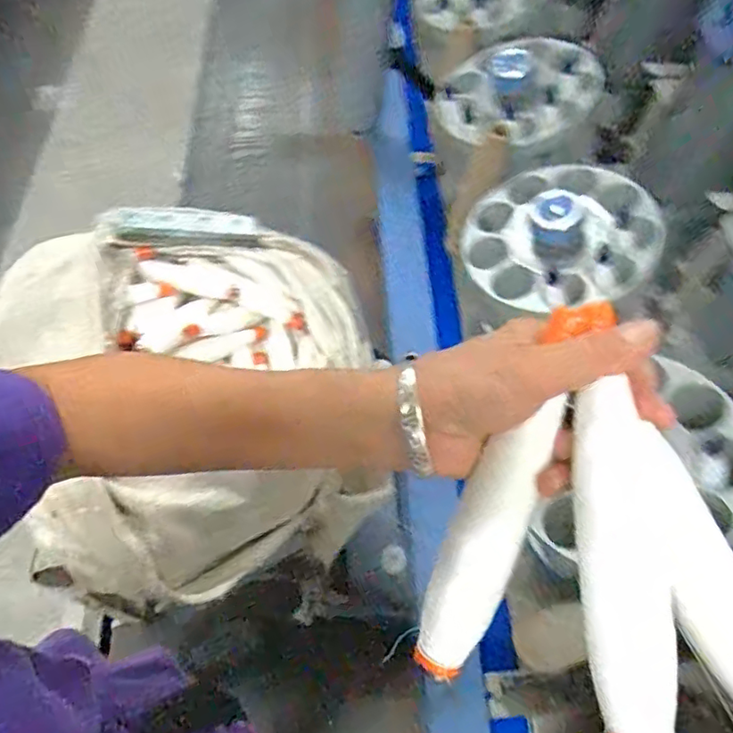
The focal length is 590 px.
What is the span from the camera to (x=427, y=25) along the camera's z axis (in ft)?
3.521

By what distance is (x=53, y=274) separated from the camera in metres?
0.801

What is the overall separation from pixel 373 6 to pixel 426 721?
5.981 feet

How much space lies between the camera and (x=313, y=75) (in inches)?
76.20

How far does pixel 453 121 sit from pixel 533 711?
95.4cm

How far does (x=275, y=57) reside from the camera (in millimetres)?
2054

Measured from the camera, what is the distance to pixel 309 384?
30.4 cm

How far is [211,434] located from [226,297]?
0.595 m

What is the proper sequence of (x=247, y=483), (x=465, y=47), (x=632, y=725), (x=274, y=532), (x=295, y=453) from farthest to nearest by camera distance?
(x=465, y=47) → (x=274, y=532) → (x=247, y=483) → (x=295, y=453) → (x=632, y=725)

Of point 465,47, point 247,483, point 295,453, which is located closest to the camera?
point 295,453

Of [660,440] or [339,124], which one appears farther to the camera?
[339,124]

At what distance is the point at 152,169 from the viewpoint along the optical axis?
6.661 feet

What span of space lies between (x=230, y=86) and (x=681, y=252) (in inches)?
67.44

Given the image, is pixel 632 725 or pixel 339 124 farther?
pixel 339 124

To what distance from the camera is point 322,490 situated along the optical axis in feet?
2.513

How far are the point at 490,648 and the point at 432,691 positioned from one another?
276mm

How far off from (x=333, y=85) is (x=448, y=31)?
35.95 inches

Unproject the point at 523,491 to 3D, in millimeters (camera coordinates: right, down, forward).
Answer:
(77, 62, 287)

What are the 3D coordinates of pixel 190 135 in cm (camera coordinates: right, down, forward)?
(-62.3, -81.5, 207.0)

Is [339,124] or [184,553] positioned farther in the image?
[339,124]

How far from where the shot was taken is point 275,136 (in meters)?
1.991

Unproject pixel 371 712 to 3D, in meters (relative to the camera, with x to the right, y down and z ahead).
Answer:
(0.010, 0.703, 1.188)

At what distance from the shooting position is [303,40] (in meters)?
1.994
